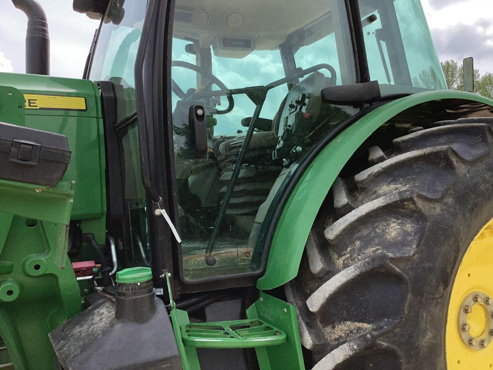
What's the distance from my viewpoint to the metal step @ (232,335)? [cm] Close to 206.7 cm.
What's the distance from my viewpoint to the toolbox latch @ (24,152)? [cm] Close to 177.2 cm.
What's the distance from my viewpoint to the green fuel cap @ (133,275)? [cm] Close to 195.1 cm.
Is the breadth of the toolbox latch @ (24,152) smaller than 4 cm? No
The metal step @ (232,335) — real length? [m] It measures roughly 0.332 m.
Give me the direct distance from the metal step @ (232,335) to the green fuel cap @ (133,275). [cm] Roughly 37.9 cm in a straight line.
